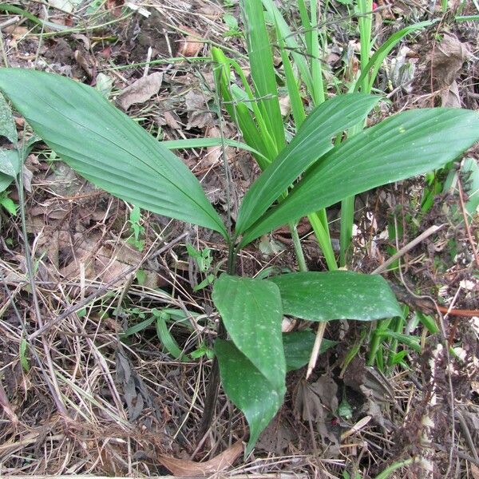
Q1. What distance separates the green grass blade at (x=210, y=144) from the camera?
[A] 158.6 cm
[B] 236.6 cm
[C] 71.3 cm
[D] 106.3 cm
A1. [D]

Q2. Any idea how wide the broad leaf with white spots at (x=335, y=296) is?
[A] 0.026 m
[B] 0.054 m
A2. [B]

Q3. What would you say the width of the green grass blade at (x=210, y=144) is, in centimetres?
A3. 1.1 cm.

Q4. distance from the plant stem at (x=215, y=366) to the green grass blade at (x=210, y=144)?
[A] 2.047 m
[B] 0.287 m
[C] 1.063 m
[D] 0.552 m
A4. [B]

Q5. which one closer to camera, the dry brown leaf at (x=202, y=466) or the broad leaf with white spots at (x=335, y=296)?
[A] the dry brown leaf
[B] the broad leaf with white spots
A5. [B]

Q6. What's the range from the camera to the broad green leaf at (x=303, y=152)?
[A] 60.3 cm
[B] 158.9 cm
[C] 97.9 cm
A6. [C]

